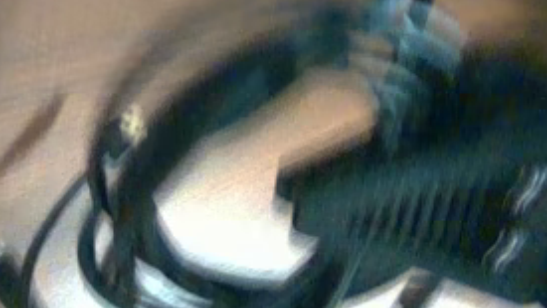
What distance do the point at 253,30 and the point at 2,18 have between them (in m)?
0.183

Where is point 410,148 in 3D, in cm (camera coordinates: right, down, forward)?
(3.8, -0.1, 19.7)

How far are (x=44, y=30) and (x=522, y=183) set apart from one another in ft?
0.825

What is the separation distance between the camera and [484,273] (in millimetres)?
209

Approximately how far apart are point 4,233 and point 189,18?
7.29 inches

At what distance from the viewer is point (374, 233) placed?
200mm

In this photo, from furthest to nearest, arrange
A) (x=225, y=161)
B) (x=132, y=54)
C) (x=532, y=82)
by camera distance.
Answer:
1. (x=225, y=161)
2. (x=132, y=54)
3. (x=532, y=82)

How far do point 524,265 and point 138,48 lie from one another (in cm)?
25.3

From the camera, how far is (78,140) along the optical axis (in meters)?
0.346

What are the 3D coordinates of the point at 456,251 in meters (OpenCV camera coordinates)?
(0.053, 0.029, 0.205)

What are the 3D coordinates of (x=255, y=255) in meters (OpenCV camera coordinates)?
(-0.013, 0.067, 0.430)

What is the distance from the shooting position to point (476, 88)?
21.0cm

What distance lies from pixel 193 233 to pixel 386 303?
0.200 meters

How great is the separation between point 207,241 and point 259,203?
0.173 feet

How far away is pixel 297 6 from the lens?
492 mm

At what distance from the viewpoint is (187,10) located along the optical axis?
1.364 ft

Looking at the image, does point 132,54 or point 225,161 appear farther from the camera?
point 225,161

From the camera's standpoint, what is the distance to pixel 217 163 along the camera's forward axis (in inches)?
16.42

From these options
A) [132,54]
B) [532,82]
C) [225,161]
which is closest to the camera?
[532,82]

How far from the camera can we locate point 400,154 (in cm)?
19.6

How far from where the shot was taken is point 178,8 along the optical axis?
41.0cm

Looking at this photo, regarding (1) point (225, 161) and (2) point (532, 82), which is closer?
(2) point (532, 82)
